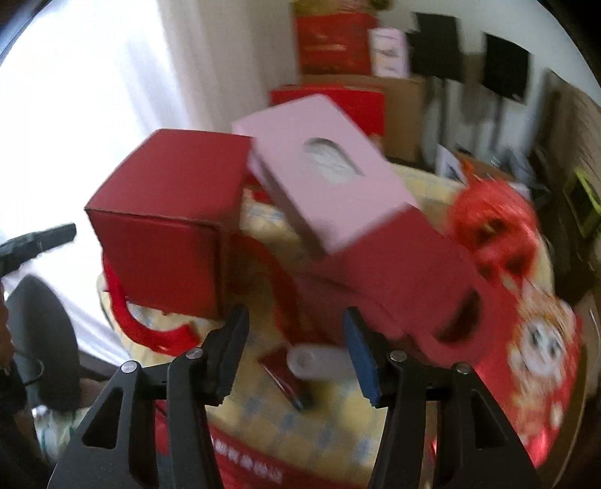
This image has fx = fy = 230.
Which is nearest the camera out of pixel (265, 439) and pixel (135, 410)? Return JSON. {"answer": "pixel (135, 410)"}
Does pixel (356, 268) appear closer to the camera than pixel (150, 234) in this picture? Return JSON. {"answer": false}
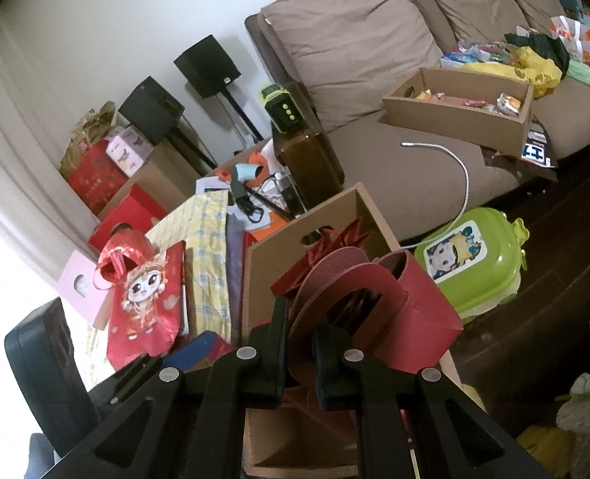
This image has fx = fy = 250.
Which is nearest the camera out of pixel (458, 296) and pixel (432, 333)? Return JSON. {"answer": "pixel (432, 333)"}
Does pixel (272, 373) appear closer to the camera than pixel (442, 241) in this picture? Return JSON. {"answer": true}
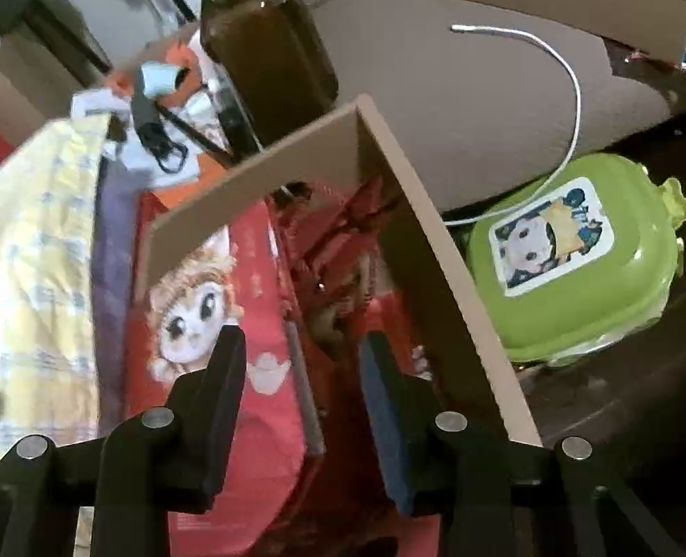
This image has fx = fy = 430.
Which is nearest the camera out of pixel (570, 59) and pixel (261, 352)? Return JSON. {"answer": "pixel (261, 352)"}
Does pixel (352, 550) appear closer to the camera than pixel (149, 348) in this picture? Return JSON. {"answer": true}
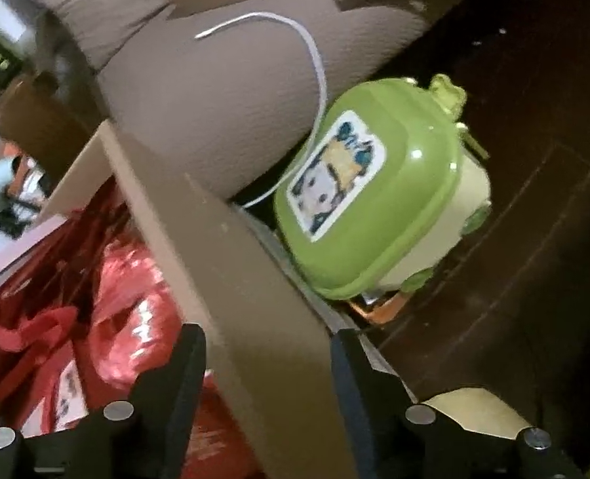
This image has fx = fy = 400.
Which is nearest the camera out of pixel (567, 85) and pixel (579, 301)? Return JSON. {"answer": "pixel (579, 301)"}
Does pixel (490, 160) appear closer to the camera than pixel (435, 130) in this picture? Return JSON. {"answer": false}
